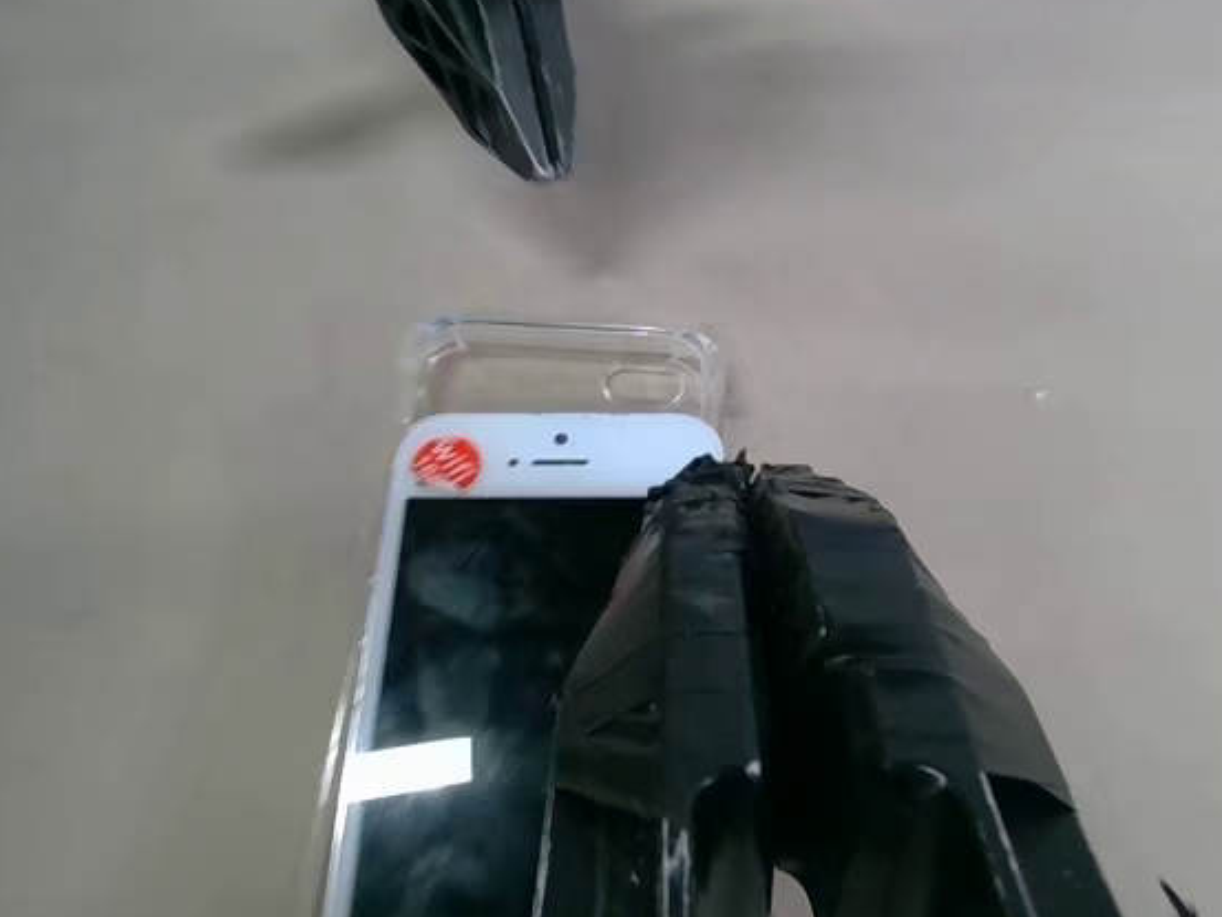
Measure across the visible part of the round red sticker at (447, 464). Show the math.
Actual size: about 1.2 cm
Endpoints: (412, 464), (480, 464)
Size in pixels = 480 - 412 = 68 px
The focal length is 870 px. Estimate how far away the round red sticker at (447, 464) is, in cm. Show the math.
Distance = focal length * actual size / size in pixels = 870 * 1.2 / 68 = 15.4 cm
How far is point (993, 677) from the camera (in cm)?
6.3
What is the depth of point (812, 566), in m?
0.068
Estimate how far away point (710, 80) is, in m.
0.216
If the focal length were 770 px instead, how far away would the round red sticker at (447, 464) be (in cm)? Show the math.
Distance = focal length * actual size / size in pixels = 770 * 1.2 / 68 = 13.6 cm
